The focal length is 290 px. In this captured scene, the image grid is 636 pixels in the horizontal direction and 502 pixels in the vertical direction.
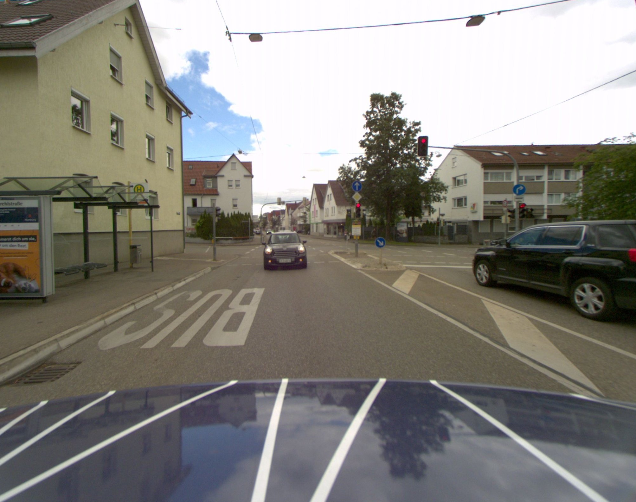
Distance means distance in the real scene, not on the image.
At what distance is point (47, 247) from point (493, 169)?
139 feet

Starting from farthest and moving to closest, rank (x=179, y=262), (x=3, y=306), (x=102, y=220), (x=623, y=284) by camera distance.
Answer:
(x=179, y=262) > (x=102, y=220) > (x=3, y=306) > (x=623, y=284)

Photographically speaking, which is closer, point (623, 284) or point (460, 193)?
point (623, 284)

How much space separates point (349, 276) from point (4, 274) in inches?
361

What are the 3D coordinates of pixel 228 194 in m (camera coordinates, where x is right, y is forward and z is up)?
(-13.39, 41.11, 8.44)

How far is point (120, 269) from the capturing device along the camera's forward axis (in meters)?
11.0

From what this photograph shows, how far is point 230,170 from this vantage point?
134 feet

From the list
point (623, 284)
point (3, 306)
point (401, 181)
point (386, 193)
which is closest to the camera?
point (623, 284)

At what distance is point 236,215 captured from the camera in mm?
35030

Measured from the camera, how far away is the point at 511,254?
738cm

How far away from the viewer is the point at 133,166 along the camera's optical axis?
1281cm

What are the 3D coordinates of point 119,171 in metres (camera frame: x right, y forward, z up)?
(-8.93, 11.81, 3.57)

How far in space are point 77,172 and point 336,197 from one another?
1890 inches

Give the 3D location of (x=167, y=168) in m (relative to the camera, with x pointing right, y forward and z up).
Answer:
(-9.14, 16.24, 4.97)

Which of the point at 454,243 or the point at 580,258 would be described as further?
the point at 454,243

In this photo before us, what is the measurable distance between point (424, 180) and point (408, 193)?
3.19 meters

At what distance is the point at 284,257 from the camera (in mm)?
11176

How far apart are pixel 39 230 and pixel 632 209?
59.8 ft

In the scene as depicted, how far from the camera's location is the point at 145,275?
9.83 m

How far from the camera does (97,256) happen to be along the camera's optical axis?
10.6 meters

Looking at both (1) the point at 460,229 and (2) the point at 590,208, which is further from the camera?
(1) the point at 460,229

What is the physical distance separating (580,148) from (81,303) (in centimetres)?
5678

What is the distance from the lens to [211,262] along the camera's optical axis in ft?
49.8
